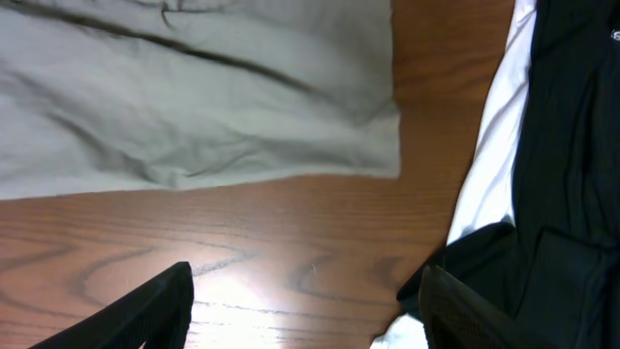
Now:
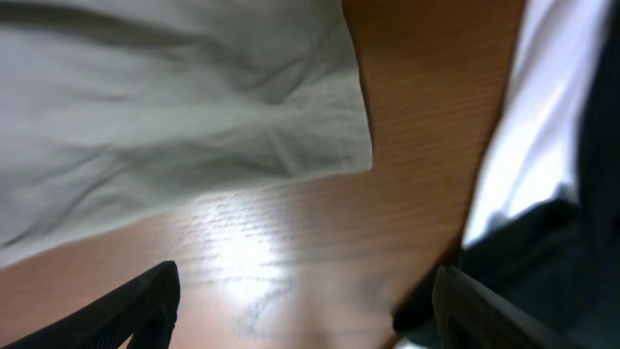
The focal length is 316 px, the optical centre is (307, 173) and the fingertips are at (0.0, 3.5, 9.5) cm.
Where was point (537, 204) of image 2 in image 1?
[491, 224]
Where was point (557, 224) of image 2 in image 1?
[502, 236]
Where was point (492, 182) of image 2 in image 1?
[465, 205]
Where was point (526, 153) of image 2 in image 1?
[485, 191]
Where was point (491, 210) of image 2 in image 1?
[464, 223]
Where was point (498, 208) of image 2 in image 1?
[468, 222]
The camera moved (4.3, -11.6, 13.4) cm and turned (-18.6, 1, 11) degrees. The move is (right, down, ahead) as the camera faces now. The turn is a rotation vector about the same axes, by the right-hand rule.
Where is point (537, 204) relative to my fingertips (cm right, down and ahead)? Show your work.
Same point in image 1: (491, 224)
Lens distortion: small
With the camera's turn undone = (491, 224) rotated by (18.6, -1, -11) degrees = (483, 85)
Shift in y = 85 - 204 = -119 px
Pixels from centre = 85 - 173 = -88 px
Depth = (focal length * move down - pixels from centre * move ahead) / shift = (316 * (-11.6) - (-88) * 13.4) / (-119) = (-3665.6 - (-1179.2)) / (-119) = -2486.4 / (-119) = 20.9 cm
Right of the camera: about 15.4 cm
Down from the camera: about 2.1 cm
Offset = (right, down, depth) - fingertips = (15.4, 2.1, 20.9) - (0.0, 3.5, 9.5) = (15.4, -1.4, 11.4) cm
Would the fingertips close on that exact spot? no
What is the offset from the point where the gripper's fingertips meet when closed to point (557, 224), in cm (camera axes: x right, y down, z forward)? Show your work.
Same point in image 1: (502, 236)
Lens distortion: small
With the camera's turn undone = (502, 236) rotated by (18.6, -1, -11) degrees = (494, 95)
Shift in y = 95 - 224 = -129 px
Pixels from centre = 95 - 173 = -78 px
Depth = (focal length * move down - pixels from centre * move ahead) / shift = (316 * (-11.6) - (-78) * 13.4) / (-129) = (-3665.6 - (-1045.2)) / (-129) = -2620.4 / (-129) = 20.3 cm
Right of the camera: about 16.3 cm
Down from the camera: about 3.3 cm
Offset = (right, down, depth) - fingertips = (16.3, 3.3, 20.3) - (0.0, 3.5, 9.5) = (16.3, -0.2, 10.8) cm
Would the fingertips close on that exact spot? no
